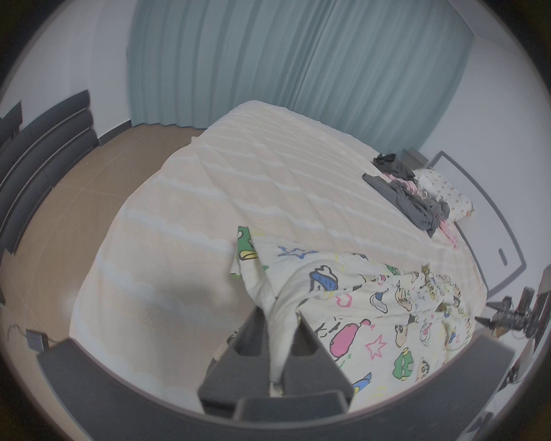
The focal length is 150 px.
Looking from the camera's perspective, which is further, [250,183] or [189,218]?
[250,183]

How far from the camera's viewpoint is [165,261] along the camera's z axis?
131mm

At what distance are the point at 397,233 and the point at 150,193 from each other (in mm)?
514

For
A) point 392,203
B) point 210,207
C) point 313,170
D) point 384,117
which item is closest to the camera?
point 210,207

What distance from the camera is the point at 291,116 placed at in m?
0.727

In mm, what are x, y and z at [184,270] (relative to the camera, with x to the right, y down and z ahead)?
(-90, 50, 133)

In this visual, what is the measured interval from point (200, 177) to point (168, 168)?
70 millimetres

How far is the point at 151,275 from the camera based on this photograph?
116 mm

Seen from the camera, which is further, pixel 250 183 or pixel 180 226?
pixel 250 183

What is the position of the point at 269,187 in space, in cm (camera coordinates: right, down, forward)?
(-0.8, -5.8, 26.0)

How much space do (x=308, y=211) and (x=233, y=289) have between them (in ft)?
0.568

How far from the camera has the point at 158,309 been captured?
0.100m

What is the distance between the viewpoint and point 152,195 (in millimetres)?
177

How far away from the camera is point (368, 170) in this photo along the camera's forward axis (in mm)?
527

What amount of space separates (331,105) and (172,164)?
145.6 centimetres

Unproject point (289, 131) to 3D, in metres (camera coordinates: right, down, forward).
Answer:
(0.061, -0.358, 0.542)

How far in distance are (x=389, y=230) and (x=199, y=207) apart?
0.396 meters

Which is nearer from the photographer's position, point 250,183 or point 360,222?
point 250,183

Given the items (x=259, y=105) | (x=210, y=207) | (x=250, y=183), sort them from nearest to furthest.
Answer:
(x=210, y=207)
(x=250, y=183)
(x=259, y=105)

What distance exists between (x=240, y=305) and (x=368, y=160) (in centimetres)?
83.5

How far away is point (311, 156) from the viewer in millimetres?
423

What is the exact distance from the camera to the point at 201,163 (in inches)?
9.84

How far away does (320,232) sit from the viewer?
0.228m
